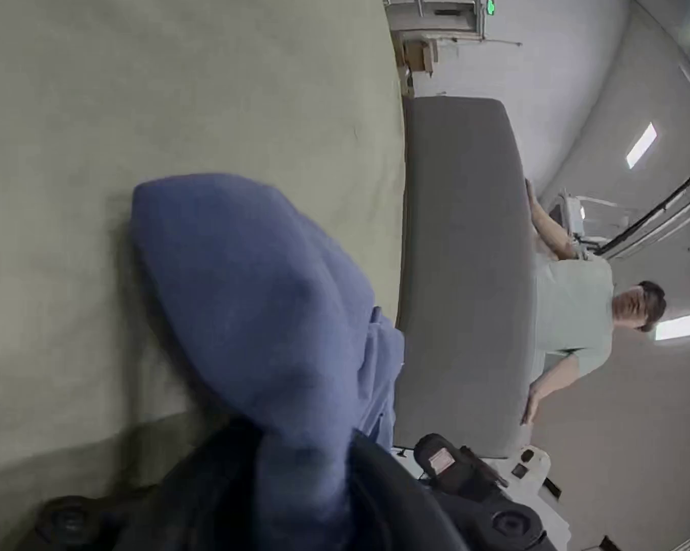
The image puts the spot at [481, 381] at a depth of 85 centimeters.
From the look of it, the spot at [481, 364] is 86 centimeters from the camera.
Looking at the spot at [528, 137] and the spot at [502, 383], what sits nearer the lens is the spot at [502, 383].
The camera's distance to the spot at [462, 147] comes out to 109 centimeters.
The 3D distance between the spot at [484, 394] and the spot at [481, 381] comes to 4 centimeters.
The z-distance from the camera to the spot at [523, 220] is 95 centimeters.
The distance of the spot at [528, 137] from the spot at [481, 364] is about 896 centimeters.
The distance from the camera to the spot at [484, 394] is 83 centimeters.
